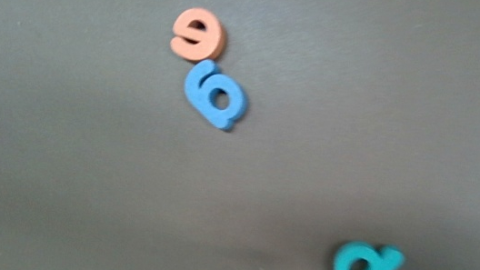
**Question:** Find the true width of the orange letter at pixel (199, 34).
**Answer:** 2.6 centimetres

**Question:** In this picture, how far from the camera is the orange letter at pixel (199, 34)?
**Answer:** 17.8 centimetres

